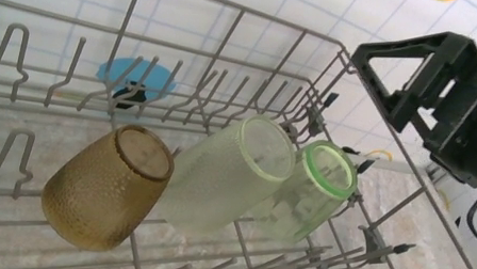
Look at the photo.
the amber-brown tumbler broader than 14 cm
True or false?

false

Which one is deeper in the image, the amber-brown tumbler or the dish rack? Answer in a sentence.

That's the dish rack.

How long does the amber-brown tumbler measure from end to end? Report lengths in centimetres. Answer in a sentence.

I make the amber-brown tumbler about 9.9 cm.

